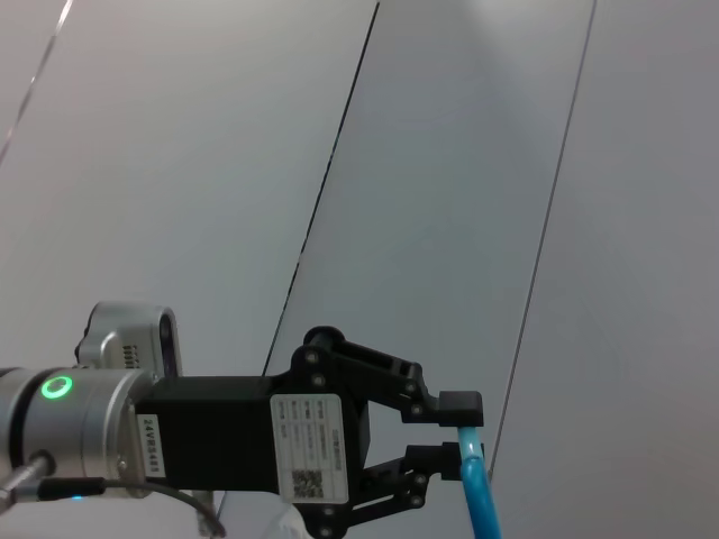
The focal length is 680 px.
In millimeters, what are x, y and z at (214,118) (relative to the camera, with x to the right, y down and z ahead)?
(-202, -202, 901)

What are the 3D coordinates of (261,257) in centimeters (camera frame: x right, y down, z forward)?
(-14.8, -1.9, 94.7)

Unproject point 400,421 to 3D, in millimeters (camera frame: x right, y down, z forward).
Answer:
(36, 164, 738)

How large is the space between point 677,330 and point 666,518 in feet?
0.497

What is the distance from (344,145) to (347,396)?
76.1 cm

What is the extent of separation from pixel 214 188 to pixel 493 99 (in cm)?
37.5

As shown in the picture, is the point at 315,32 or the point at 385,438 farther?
the point at 315,32

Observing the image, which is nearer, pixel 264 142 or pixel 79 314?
pixel 79 314

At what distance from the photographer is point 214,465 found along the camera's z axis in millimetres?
307

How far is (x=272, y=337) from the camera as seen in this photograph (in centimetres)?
95.5

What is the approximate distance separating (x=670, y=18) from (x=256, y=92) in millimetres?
524

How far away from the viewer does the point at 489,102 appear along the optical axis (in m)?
0.828

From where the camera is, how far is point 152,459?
30.7cm

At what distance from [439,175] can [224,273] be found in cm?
31.3

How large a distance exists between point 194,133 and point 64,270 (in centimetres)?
23.9

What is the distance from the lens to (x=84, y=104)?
791 millimetres

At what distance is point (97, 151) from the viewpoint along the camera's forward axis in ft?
2.623

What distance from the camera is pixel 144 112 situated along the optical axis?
0.838m

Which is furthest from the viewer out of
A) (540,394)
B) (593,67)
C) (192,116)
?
(192,116)

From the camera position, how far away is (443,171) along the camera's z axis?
0.842 metres

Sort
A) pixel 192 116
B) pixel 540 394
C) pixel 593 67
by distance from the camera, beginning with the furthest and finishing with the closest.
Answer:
pixel 192 116 > pixel 593 67 > pixel 540 394

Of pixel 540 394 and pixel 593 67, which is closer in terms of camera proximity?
pixel 540 394

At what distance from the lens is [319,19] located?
3.351 feet
